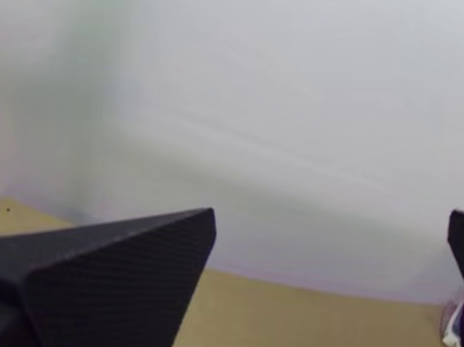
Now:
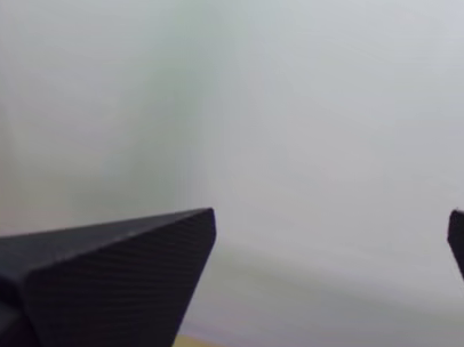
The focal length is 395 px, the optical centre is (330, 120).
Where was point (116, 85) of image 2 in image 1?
out of view
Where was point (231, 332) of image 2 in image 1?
hidden
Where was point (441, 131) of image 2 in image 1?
[385, 39]
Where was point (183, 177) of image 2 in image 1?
[116, 76]
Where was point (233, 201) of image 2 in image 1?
[166, 101]
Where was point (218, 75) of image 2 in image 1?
out of view
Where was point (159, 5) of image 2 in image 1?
out of view
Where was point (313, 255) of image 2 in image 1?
[247, 160]
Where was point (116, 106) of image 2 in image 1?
[50, 4]
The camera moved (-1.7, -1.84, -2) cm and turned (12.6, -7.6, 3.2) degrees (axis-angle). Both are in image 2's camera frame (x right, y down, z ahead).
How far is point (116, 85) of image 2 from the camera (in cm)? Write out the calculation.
Same point in image 1: out of view, so can't triangulate
Estimated depth ≈ 52.2 cm
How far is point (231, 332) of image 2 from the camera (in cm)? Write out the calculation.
Same point in image 1: hidden, so can't triangulate
Estimated depth ≈ 68.2 cm
